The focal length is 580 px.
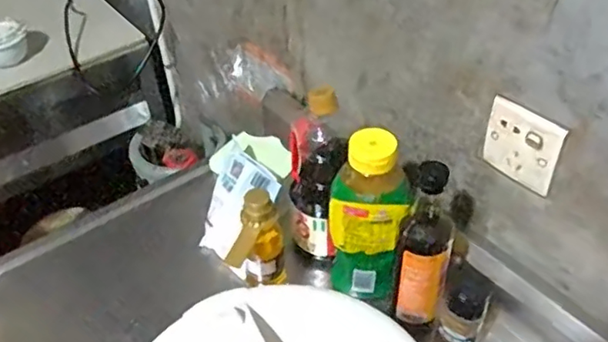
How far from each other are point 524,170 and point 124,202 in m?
0.629

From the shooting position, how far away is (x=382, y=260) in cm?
72.1

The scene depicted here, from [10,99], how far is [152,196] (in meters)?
0.599

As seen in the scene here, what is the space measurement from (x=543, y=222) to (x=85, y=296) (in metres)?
0.716

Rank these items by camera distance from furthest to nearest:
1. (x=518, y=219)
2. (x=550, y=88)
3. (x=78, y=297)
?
(x=78, y=297)
(x=518, y=219)
(x=550, y=88)

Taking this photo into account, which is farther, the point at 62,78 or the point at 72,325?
the point at 62,78

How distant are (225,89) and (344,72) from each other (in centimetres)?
49.5

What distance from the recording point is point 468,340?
2.188ft

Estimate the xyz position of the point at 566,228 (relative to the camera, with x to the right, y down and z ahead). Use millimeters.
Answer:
(286, 63, 627)

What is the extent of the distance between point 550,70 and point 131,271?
2.408ft

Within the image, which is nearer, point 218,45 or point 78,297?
point 78,297

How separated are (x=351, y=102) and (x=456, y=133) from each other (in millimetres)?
197

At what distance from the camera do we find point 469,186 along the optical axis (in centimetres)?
72.9

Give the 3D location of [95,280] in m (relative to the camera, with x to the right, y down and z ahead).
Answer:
(-0.342, 0.180, 0.958)

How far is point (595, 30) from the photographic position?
0.496m

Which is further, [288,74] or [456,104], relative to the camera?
[288,74]

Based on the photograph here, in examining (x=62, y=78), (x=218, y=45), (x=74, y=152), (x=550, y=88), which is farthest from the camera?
(x=74, y=152)

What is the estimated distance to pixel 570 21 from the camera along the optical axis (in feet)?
1.680

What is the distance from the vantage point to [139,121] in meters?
1.555

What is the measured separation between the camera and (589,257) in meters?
0.624

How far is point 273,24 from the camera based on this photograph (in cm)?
94.8

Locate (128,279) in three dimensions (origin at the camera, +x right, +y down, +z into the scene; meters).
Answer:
(-0.297, 0.183, 0.984)

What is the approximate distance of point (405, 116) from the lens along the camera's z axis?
2.540ft
